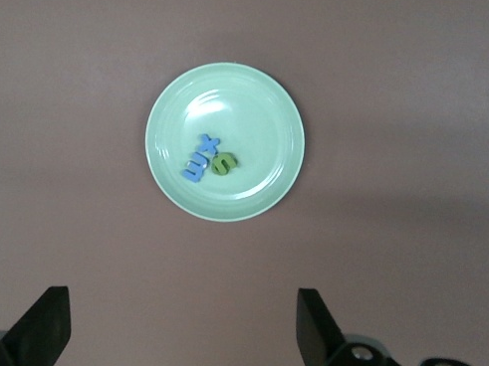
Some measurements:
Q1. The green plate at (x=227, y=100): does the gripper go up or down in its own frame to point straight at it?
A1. up

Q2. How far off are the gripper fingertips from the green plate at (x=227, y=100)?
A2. 14.1 inches

